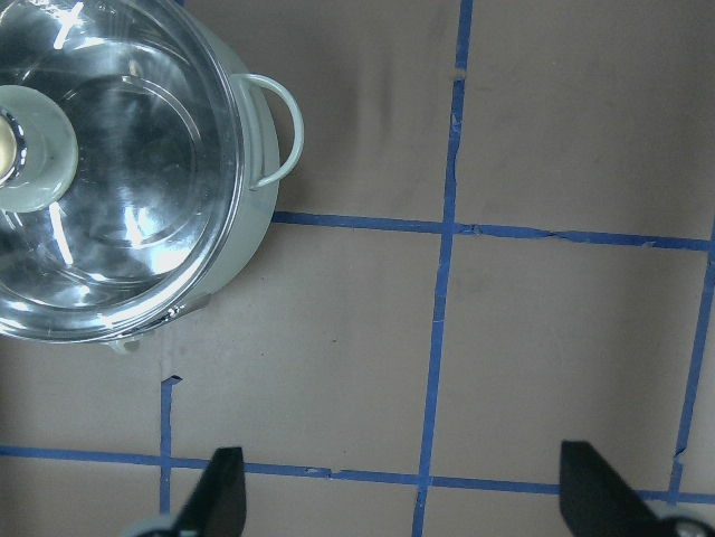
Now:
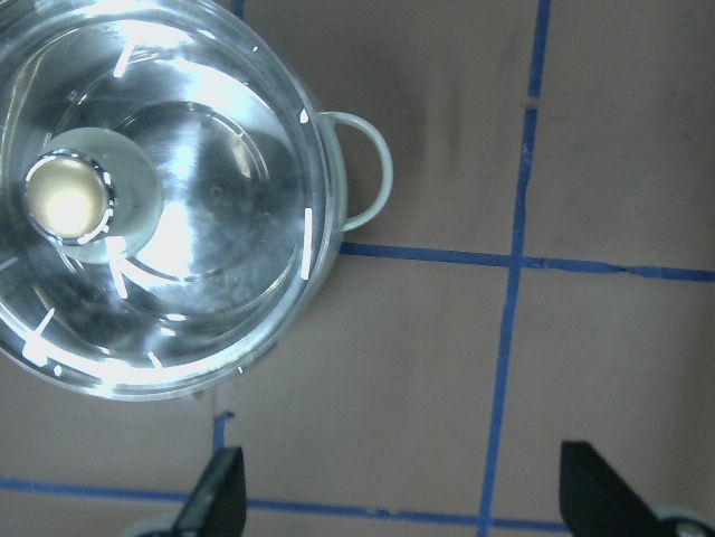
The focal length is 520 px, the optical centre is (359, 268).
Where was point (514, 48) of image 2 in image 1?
[441, 22]
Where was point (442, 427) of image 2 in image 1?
[382, 389]
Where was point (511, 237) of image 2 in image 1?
[442, 205]
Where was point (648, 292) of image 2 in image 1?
[576, 256]
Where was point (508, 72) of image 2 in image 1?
[436, 44]
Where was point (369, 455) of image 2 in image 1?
[312, 417]
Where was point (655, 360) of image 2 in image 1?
[585, 323]
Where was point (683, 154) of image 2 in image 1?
[606, 122]
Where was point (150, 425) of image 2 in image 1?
[102, 389]
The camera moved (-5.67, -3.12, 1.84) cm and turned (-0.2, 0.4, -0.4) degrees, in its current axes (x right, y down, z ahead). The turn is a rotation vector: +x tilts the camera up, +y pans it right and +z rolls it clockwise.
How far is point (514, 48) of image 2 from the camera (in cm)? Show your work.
Same point in image 1: (441, 22)
Lens distortion: small
With the camera's turn undone = (441, 22) rotated by (0.2, -0.4, 0.4) degrees = (439, 21)
Parallax in x = 439 − 514 = -75 px
Pixels from centre = 439 − 359 = 80 px
Depth = (focal length × move right − pixels from centre × move ahead) / parallax = (520 × (-5.67) − 80 × 1.84) / (-75) = (-2948.4 − 147.2) / (-75) = -3095.6 / (-75) = 41.3 cm
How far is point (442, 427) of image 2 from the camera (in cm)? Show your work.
Same point in image 1: (382, 389)
Lens distortion: small
With the camera's turn undone = (382, 389) rotated by (0.2, -0.4, 0.4) degrees = (378, 387)
Parallax in x = 378 − 442 = -64 px
Pixels from centre = 378 − 359 = 19 px
Depth = (focal length × move right − pixels from centre × move ahead) / parallax = (520 × (-5.67) − 19 × 1.84) / (-64) = (-2948.4 − 34.96) / (-64) = -2983.36 / (-64) = 46.6 cm
